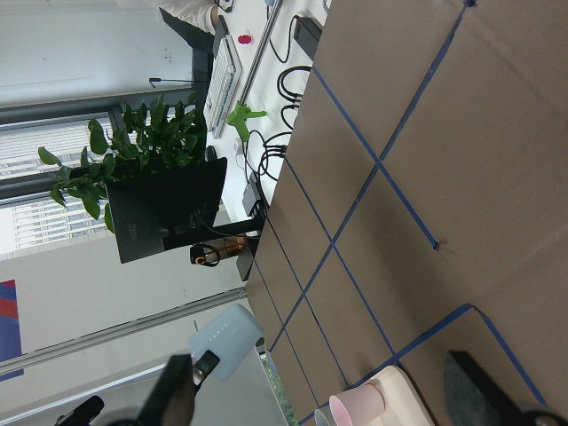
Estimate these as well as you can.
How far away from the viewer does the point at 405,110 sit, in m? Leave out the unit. 0.560
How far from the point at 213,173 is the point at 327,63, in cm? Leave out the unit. 53.4
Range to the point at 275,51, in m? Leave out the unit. 1.003
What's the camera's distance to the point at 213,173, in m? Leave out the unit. 1.134
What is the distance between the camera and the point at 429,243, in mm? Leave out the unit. 577
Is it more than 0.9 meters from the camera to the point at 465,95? No
